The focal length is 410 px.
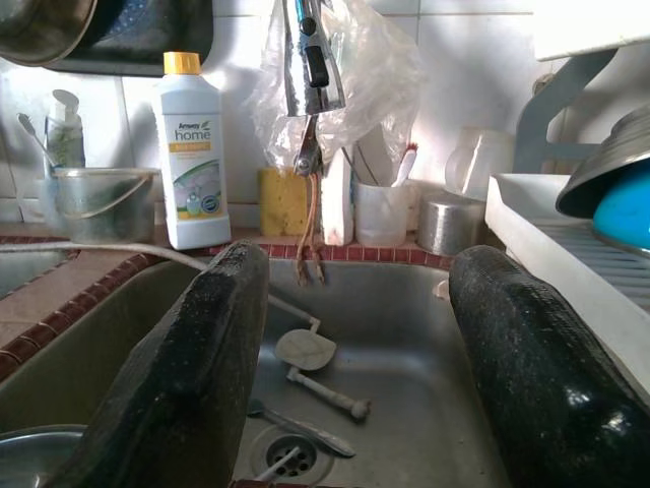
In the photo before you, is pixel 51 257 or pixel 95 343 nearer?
pixel 95 343

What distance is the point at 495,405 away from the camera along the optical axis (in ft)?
0.25

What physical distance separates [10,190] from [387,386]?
2.051 feet

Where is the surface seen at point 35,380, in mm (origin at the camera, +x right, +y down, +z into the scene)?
(-232, 115, 321)

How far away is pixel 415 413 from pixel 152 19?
55.4 cm

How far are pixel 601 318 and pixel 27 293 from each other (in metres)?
0.49

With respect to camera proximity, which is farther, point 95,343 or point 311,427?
point 311,427

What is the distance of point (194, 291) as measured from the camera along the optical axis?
72mm

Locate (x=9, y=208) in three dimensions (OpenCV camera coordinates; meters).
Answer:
(-0.492, -0.042, 0.626)

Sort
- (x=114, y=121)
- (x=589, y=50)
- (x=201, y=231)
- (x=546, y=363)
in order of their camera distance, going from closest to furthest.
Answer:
(x=546, y=363)
(x=589, y=50)
(x=201, y=231)
(x=114, y=121)

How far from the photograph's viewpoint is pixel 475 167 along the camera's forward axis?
49.8 cm

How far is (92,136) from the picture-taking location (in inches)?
22.90

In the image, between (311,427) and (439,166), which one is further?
(439,166)

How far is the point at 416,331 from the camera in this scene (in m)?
0.52

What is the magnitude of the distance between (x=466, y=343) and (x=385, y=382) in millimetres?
454

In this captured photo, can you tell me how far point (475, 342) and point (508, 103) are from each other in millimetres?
527

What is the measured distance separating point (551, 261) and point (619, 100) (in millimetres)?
341

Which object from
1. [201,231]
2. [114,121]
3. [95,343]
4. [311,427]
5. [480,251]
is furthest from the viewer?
[114,121]

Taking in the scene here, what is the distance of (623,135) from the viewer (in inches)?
15.12

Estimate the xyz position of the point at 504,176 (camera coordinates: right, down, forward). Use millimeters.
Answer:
(213, -72, 490)

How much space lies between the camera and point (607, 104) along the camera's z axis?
51.7cm

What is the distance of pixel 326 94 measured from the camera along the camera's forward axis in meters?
0.34

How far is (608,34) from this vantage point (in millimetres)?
282
